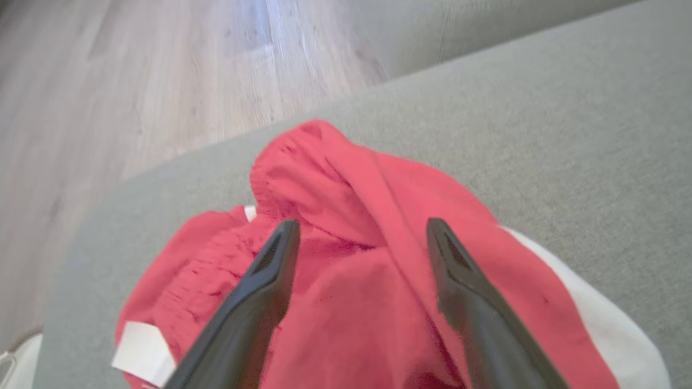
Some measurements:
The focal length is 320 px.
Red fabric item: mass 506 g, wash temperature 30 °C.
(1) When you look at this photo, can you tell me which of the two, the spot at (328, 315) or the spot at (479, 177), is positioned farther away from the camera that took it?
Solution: The spot at (479, 177) is farther.
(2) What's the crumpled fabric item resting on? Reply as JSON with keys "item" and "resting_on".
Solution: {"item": "red and white fabric", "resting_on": "grey upholstered surface"}
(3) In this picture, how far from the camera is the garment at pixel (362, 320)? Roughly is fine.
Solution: 10 cm from the camera.
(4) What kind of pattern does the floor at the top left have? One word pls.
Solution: Woodgrain
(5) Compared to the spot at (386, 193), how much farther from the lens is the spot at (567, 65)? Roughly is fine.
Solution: 14 cm.
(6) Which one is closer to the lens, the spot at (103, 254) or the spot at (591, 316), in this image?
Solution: Looks like the spot at (591, 316).
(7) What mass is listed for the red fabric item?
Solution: 506 g
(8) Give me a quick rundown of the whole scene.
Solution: A crumpled red garment with white parts lies on a grey upholstered surface, probably a sofa or bench. Two dark gripper fingers reach in from the bottom, over the garment. A pale wood-look floor is visible at the top left.
